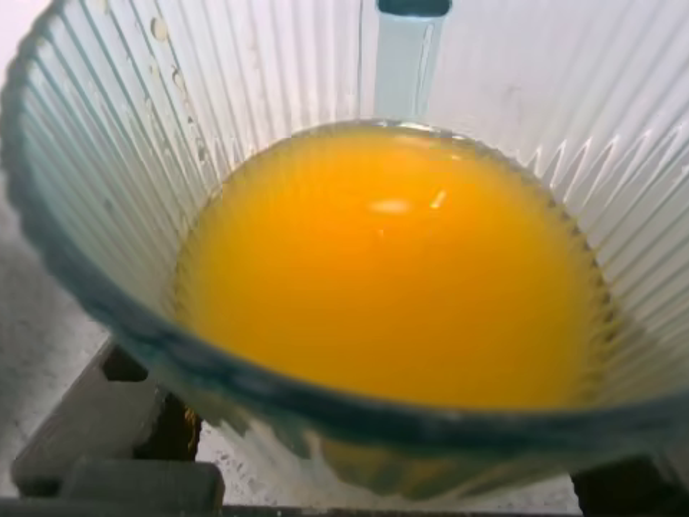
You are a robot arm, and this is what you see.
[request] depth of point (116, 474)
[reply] 6.1 centimeters
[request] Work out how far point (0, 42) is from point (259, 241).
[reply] 21.4 centimeters
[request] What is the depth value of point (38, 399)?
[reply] 20.2 centimeters
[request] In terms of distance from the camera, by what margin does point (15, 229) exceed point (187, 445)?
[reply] 17.6 centimeters
